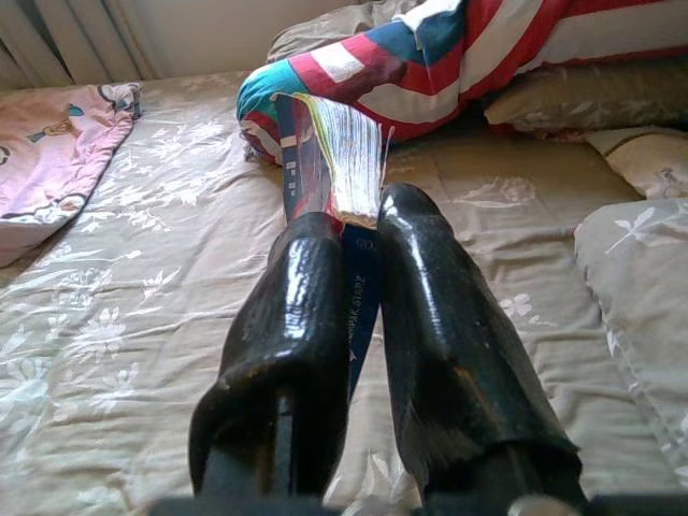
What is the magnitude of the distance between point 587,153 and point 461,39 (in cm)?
30.9

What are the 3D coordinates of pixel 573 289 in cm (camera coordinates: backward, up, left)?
(-55.9, -4.8, -30.6)

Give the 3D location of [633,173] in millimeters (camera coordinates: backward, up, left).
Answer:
(-674, 127, -467)

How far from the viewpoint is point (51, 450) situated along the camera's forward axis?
45.9 cm

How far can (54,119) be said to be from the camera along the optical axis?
1037mm

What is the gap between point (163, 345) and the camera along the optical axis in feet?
1.821

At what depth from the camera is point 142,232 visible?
2.421 feet

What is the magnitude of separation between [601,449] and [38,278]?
788 millimetres

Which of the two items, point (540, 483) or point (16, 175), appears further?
point (16, 175)

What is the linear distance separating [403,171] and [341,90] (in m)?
0.181

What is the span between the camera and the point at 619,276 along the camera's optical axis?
487 millimetres

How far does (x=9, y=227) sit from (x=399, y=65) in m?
0.698

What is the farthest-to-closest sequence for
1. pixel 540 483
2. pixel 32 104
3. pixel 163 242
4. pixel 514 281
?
pixel 32 104 > pixel 163 242 > pixel 514 281 > pixel 540 483

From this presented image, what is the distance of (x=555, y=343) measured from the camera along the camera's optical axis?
19.89 inches

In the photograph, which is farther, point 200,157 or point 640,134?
point 200,157

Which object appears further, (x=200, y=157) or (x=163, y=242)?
(x=200, y=157)

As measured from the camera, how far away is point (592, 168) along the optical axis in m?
0.734

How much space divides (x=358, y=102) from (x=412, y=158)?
149 millimetres

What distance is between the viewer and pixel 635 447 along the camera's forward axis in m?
0.406

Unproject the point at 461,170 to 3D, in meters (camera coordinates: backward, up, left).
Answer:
(-0.775, 0.151, -0.219)

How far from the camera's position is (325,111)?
0.125m

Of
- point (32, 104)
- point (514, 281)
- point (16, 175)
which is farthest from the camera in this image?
point (32, 104)

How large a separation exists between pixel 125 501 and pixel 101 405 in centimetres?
12.4
